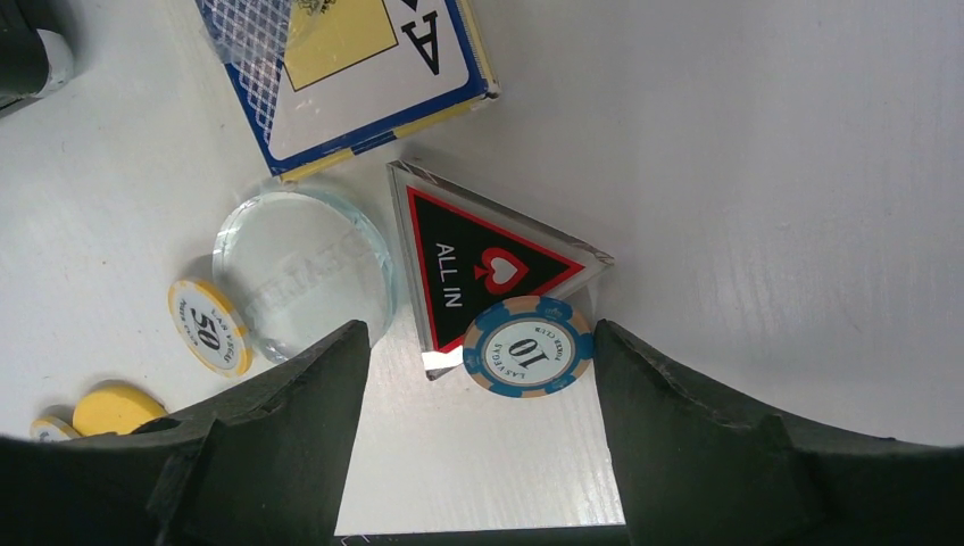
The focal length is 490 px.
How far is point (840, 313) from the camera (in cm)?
13.6
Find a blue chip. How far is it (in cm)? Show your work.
Position in the image: (526, 344)
Edge pixels: (463, 346), (592, 346)
Size in the image = 592 - 463 = 129 px
Actual size: about 3.8 cm
Depth = focal length * actual size / size in the image = 490 * 3.8 / 129 = 14.4 cm
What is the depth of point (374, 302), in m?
0.161
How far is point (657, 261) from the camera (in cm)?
14.2
